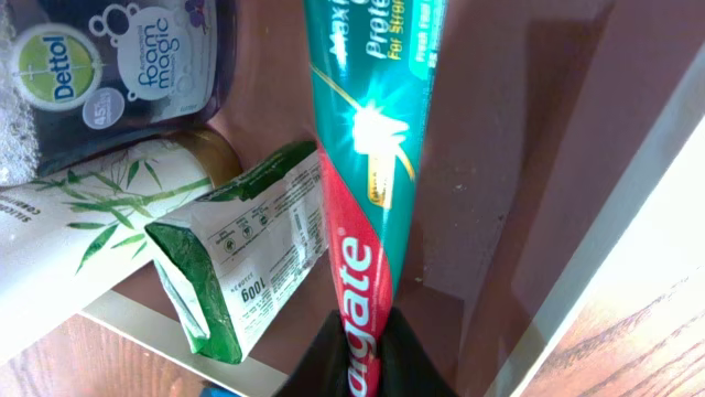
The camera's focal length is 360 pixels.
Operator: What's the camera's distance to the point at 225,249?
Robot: 11.3 cm
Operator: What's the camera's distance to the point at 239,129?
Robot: 18.6 cm
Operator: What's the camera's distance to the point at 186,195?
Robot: 16.5 cm
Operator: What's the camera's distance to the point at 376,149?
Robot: 6.2 cm
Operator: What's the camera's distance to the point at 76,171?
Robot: 13.5 cm
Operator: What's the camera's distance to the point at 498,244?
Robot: 16.4 cm
